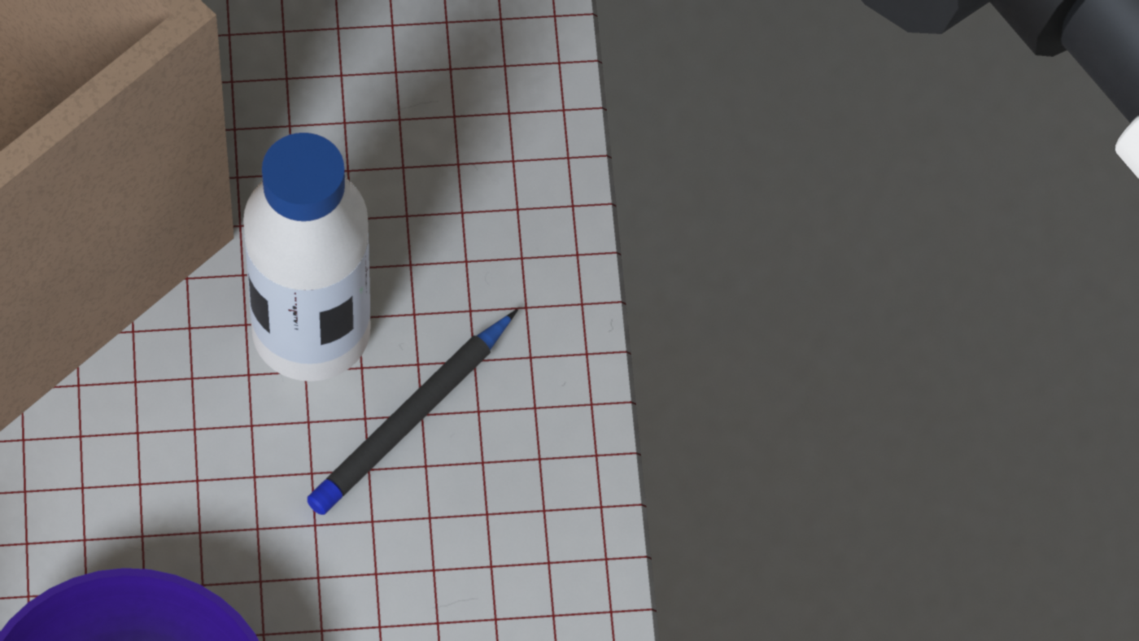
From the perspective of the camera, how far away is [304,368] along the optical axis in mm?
1780

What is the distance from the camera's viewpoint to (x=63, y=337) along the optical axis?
176.0 centimetres

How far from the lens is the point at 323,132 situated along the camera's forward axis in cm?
184.0

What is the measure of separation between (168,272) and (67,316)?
57 mm

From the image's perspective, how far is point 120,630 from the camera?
172.2 cm

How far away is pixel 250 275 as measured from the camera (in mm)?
1740

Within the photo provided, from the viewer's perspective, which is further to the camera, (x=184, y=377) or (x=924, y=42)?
(x=924, y=42)

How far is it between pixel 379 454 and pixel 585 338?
9.6 centimetres

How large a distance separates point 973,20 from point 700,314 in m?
0.266

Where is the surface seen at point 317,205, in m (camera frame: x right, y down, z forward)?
(-0.091, -0.042, 1.682)

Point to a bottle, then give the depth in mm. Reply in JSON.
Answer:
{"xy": [307, 261], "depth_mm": 1706}

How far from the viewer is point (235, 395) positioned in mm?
1785

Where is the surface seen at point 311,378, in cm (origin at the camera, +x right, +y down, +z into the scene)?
(-10.0, 2.2, 178.7)

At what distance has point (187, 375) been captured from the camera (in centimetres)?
178.9

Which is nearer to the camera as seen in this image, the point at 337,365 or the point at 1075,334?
the point at 337,365

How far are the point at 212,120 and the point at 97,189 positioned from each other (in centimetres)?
5.9

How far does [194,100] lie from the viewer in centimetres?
170.1

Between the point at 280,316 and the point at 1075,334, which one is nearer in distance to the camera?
the point at 280,316
